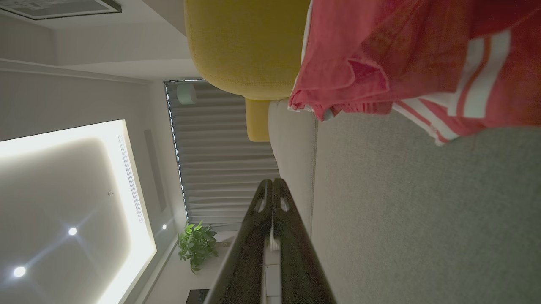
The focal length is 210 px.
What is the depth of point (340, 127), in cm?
27.8
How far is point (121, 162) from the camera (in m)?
2.697
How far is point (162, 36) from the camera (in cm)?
160.9
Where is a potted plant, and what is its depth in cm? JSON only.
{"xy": [196, 239], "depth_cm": 356.1}
